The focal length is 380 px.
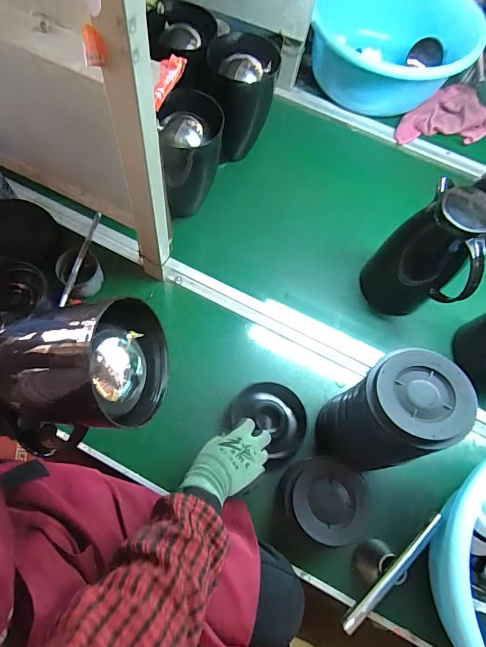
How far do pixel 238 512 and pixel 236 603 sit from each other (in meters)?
0.123

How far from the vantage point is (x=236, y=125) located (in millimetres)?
762

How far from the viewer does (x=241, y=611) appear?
424 millimetres

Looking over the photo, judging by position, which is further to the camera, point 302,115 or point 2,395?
point 302,115

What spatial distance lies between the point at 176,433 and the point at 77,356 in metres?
0.306

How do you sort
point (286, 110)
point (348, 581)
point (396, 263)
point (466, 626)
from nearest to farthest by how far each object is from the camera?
point (466, 626) → point (348, 581) → point (396, 263) → point (286, 110)

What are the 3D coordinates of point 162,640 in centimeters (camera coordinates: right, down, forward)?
(-6.5, 25.4, 27.4)

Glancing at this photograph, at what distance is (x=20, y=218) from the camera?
663 millimetres

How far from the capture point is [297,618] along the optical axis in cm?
45.9

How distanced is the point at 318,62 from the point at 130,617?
1012 millimetres

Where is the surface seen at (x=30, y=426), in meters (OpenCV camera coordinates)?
(-0.243, 0.120, 0.396)

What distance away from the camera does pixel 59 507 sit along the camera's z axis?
42.9cm

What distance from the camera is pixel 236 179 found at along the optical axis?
0.894 meters

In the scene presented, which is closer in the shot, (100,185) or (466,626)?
(466,626)

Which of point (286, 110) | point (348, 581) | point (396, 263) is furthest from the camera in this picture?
point (286, 110)

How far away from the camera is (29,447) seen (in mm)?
385

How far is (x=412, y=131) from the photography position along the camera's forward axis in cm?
92.1

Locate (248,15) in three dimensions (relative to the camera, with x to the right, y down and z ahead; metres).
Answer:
(0.000, -0.628, 0.844)

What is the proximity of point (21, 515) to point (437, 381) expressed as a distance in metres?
0.524

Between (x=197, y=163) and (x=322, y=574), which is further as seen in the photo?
(x=197, y=163)

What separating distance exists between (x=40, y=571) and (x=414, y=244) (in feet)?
2.236

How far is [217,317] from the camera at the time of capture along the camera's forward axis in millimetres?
689

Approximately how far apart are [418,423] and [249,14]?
2.843 ft
